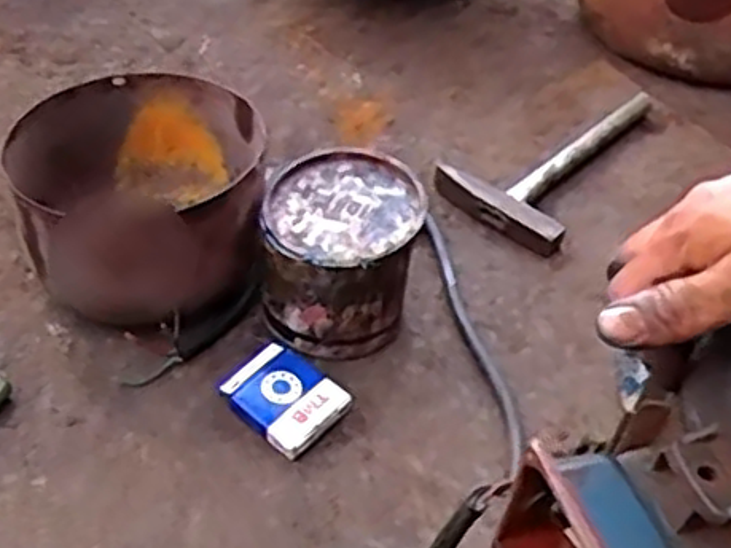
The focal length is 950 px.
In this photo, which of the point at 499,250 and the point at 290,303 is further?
the point at 499,250

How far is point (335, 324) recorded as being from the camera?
0.728 metres

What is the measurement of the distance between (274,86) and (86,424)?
459 mm

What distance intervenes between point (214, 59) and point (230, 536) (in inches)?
23.55

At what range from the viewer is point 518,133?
0.994m

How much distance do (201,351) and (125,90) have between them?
0.246 m

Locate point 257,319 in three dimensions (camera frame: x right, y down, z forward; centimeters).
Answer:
(-9.0, 3.8, 77.9)

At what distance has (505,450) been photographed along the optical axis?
688mm

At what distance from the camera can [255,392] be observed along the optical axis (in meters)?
0.696

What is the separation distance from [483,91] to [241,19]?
0.298 meters

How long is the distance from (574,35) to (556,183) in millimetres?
273

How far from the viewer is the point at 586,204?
0.926 metres

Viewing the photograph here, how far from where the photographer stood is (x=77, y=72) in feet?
3.424

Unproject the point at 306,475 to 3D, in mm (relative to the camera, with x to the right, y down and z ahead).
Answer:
(-42, 143, 669)

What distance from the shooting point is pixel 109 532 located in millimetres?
621

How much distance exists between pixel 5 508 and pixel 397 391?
0.990ft

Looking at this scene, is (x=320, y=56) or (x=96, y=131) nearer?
(x=96, y=131)

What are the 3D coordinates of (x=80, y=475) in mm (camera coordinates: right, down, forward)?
(-202, 143, 650)

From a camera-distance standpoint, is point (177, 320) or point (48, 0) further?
point (48, 0)

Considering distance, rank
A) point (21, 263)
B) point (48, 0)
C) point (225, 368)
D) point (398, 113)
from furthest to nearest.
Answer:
point (48, 0)
point (398, 113)
point (21, 263)
point (225, 368)

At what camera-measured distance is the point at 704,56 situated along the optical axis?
1.032 m

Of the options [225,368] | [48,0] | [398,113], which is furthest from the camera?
[48,0]

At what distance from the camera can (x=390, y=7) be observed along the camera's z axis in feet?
3.792
